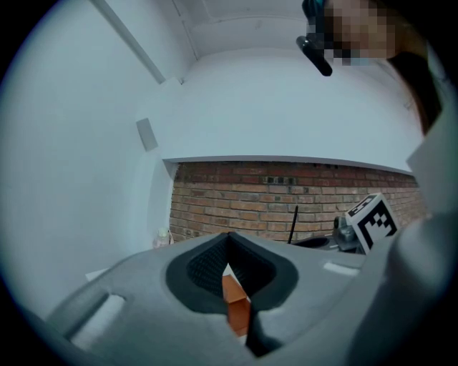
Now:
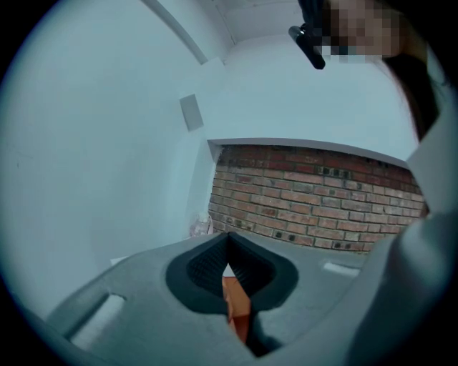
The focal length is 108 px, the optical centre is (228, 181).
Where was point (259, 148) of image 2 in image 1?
[210, 164]
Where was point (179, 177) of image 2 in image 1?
[139, 196]
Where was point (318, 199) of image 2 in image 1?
[264, 205]
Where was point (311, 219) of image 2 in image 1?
[260, 224]
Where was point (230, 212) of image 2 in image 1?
[188, 225]
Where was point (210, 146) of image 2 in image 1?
[166, 165]
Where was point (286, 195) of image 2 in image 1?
[235, 205]
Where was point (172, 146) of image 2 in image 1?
[129, 168]
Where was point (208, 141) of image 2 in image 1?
[164, 161]
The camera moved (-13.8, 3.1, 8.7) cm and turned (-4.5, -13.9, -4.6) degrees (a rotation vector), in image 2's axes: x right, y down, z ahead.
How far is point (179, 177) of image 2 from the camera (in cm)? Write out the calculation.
In image 1: (139, 196)
Lens distortion: too large to triangulate
Depth ≈ 66.4 cm
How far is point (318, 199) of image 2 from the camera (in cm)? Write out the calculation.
In image 1: (264, 205)
Lens distortion: too large to triangulate
Depth ≈ 50.6 cm
